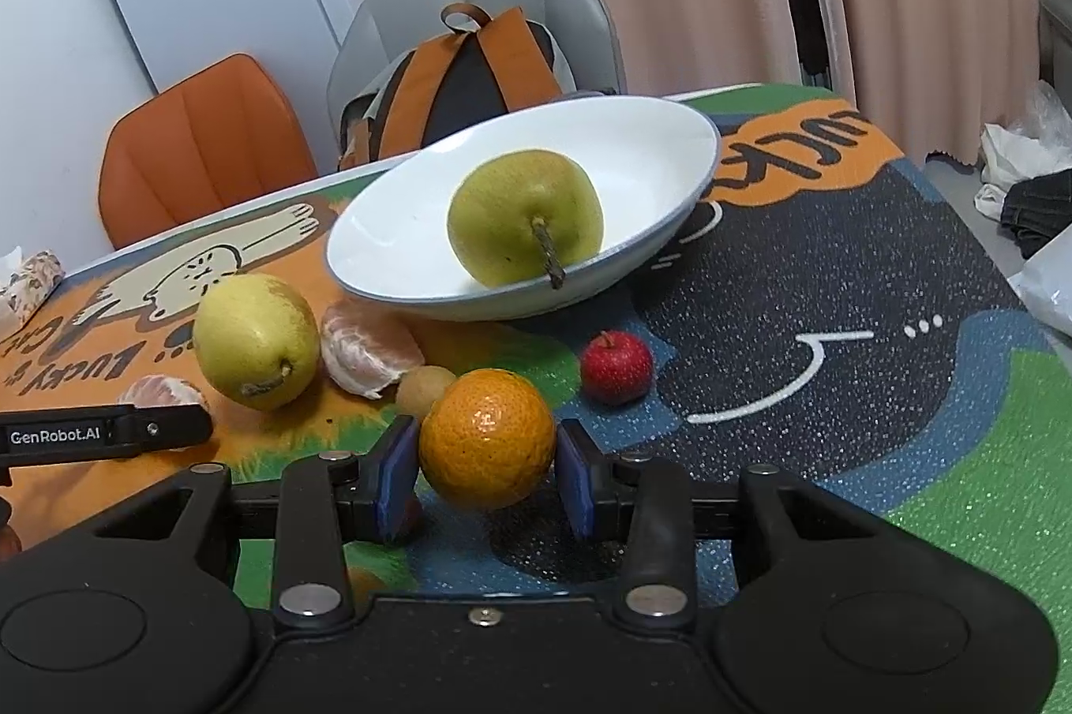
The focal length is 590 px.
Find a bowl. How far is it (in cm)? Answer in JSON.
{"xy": [646, 151], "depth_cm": 31.0}
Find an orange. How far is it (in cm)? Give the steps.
Location: (488, 439)
Edges: (438, 399), (538, 483)
Size in pixels = √((538 - 438)² + (483 - 399)²) = 131 px
Physical size ≈ 2.9 cm
Depth = focal length × physical size / size in pixels = 590 × 2.9 / 131 = 13.1 cm
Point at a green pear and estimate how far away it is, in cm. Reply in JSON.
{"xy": [527, 214], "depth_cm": 20.1}
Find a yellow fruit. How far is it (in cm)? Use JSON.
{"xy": [255, 335], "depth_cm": 22.7}
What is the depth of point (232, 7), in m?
1.04
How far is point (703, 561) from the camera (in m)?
0.13
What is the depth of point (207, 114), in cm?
107.7
